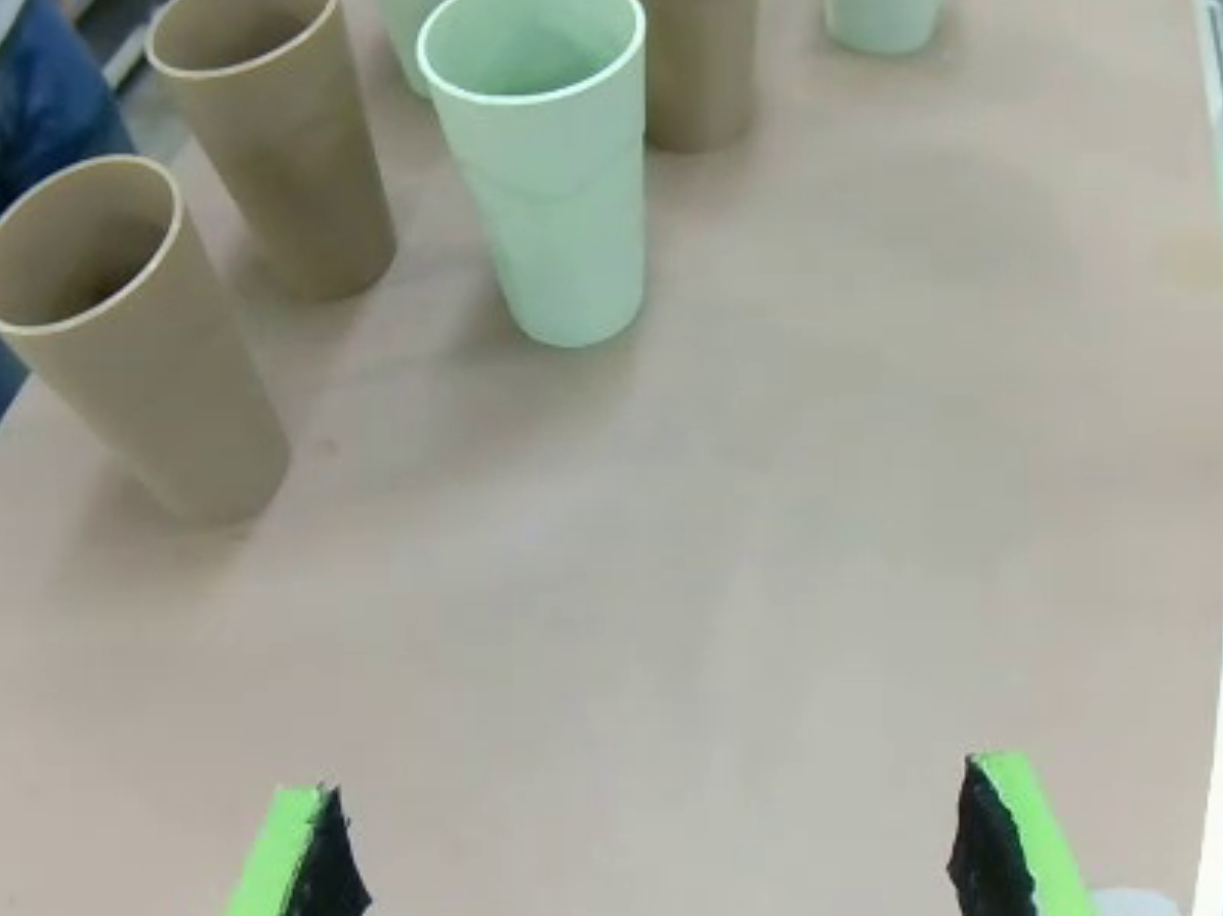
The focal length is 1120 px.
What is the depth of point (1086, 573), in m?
0.432
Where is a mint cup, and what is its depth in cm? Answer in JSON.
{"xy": [533, 59], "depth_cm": 46.1}
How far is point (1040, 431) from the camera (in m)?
0.470
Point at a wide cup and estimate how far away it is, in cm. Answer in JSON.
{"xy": [139, 305], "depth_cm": 36.9}
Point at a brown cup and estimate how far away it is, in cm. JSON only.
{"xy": [225, 90], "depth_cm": 42.9}
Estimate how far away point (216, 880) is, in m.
0.411
